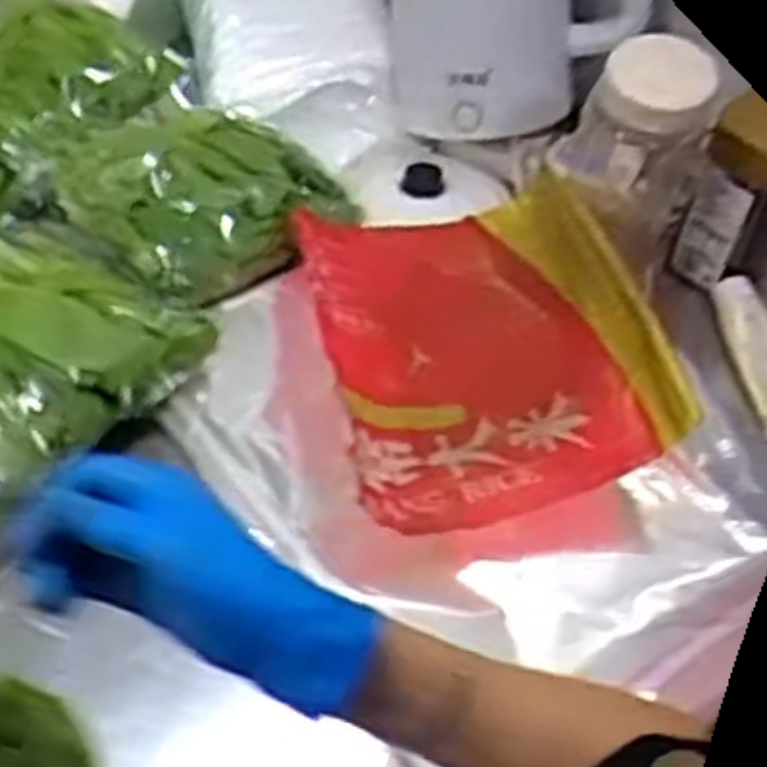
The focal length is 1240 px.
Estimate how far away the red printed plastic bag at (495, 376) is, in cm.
85.9
